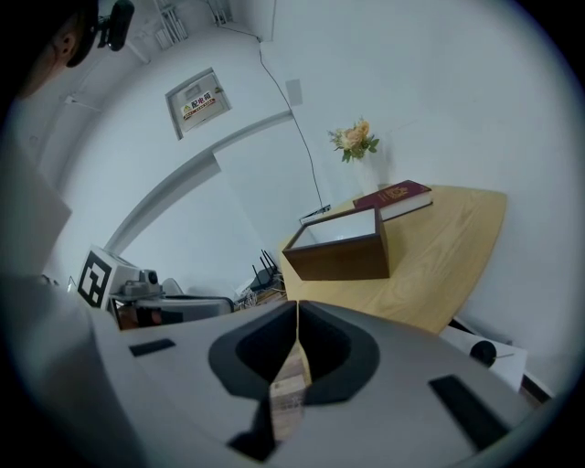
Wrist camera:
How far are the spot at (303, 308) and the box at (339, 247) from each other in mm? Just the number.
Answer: 150
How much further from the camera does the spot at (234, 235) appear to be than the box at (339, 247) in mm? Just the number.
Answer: 872
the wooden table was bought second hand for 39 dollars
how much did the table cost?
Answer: 39 dollars
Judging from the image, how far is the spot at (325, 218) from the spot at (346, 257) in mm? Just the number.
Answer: 139
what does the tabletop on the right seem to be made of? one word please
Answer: wood
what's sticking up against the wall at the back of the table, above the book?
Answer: a vase of flowers
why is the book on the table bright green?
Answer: it isn't green, the book's cover is dark red.
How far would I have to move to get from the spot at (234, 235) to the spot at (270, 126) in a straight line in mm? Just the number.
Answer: 908
